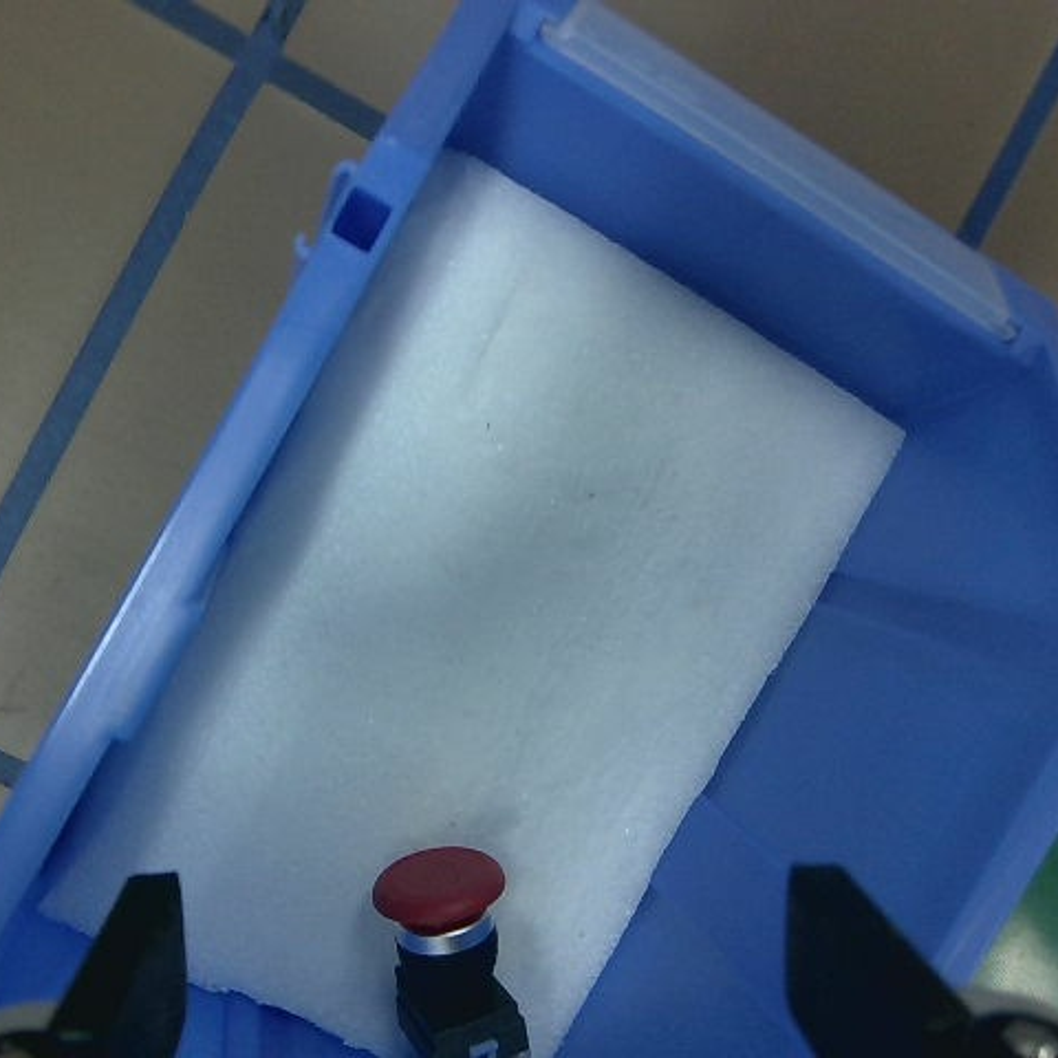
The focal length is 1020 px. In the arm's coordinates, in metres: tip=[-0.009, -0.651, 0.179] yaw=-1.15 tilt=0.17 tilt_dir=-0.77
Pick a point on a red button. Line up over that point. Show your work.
Red button: at (433, 891)
Going straight down, the gripper lands at: (367, 698)
Offset right in the image: about 0.015 m
Offset up in the image: about -0.050 m
Image right, in the arm's axes = (cos(yaw), sin(yaw)) = (cos(-1.15), sin(-1.15)) = (0.408, -0.913)
Image up, in the arm's axes = (-sin(yaw), cos(yaw)) = (0.913, 0.408)
Move = offset right * image right + offset up * image up = 0.015 * (0.408, -0.913) + (-0.050) * (0.913, 0.408) = (-0.040, -0.034) m
Target = tip + move = (-0.009, -0.651) + (-0.040, -0.034) = (-0.049, -0.685) m
Length of the move = sqrt((-0.040)^2 + (-0.034)^2) = 0.052 m
Lined up already (within 0.02 m)? 0.052 >= 0.02, so no
